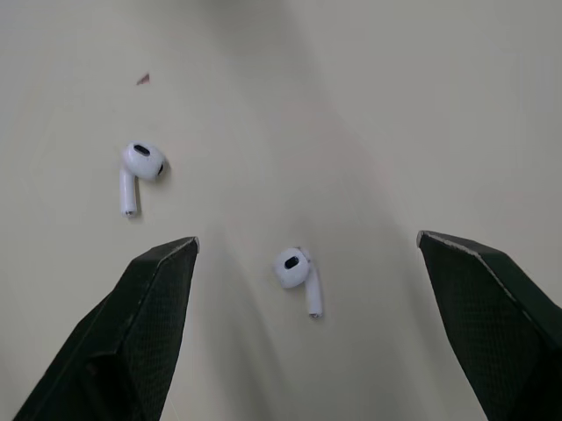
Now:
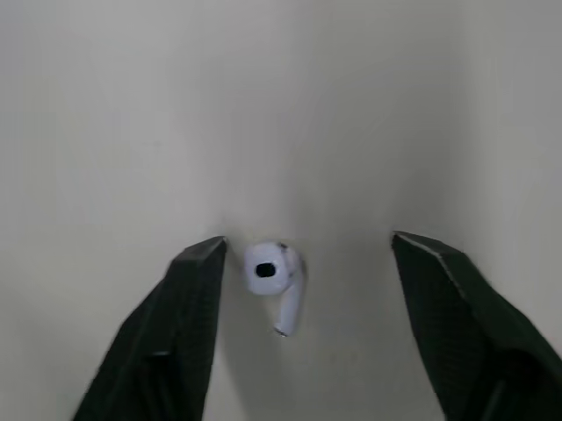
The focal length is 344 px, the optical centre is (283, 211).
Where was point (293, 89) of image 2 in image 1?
[211, 409]
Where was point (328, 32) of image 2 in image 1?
[231, 367]
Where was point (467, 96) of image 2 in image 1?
[330, 393]
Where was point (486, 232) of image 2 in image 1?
out of view
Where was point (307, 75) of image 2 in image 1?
[220, 398]
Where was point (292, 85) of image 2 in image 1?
[210, 406]
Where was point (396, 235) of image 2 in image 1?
on the gripper
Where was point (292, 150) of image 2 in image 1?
out of view
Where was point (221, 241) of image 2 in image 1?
on the gripper
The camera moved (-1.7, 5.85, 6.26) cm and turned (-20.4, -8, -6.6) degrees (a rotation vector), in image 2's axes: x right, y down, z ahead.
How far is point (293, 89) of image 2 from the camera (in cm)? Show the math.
Match in image 1: (211, 409)
Lens distortion: small
Without the rotation = (211, 409) rotated by (20.4, 8, 6.6) degrees = (253, 261)
Disparity in y = 261 - 89 = 172 px
Pixels from centre = 261 - 211 = 50 px
Depth = (focal length · move down - pixels from centre · move ahead) / disparity = (344 · 5.85 - 50 · 6.26) / 172 = (2012.4 - 313) / 172 = 1699.4 / 172 = 9.9 cm
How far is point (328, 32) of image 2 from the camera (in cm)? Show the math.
Match in image 1: (231, 367)
Lens distortion: small
Without the rotation = (231, 367) rotated by (20.4, 8, 6.6) degrees = (273, 231)
Disparity in y = 231 - 32 = 199 px
Pixels from centre = 231 - 211 = 20 px
Depth = (focal length · move down - pixels from centre · move ahead) / disparity = (344 · 5.85 - 20 · 6.26) / 199 = (2012.4 - 125.2) / 199 = 1887.2 / 199 = 9.5 cm
